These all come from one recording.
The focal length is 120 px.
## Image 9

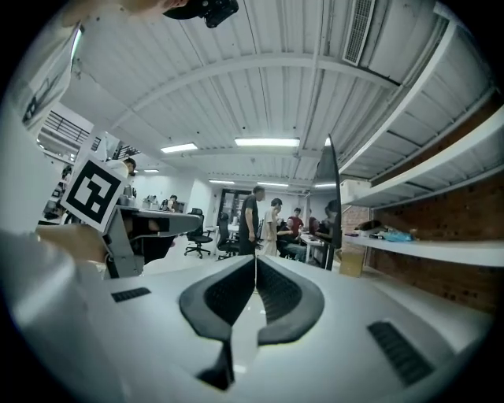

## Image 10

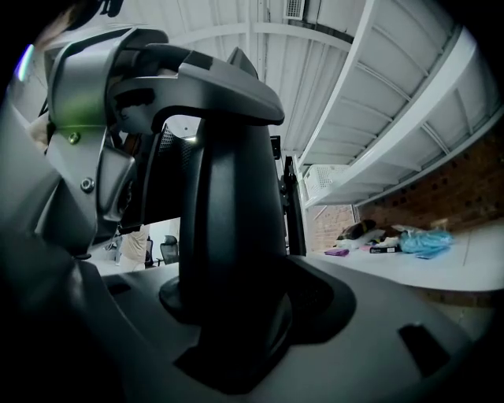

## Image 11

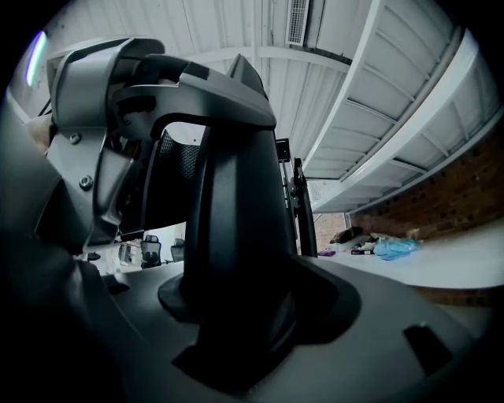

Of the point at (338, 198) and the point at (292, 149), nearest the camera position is the point at (338, 198).
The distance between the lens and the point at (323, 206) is eighty-seven centimetres.
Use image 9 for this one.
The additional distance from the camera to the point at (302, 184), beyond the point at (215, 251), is one hundred fifty-eight centimetres.
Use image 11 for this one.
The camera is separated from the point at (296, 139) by two hundred six centimetres.
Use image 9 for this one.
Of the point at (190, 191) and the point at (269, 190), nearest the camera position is the point at (190, 191).
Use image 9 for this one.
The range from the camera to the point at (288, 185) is four hundred sixty-nine centimetres.
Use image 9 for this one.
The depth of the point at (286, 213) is four hundred eighty-two centimetres.
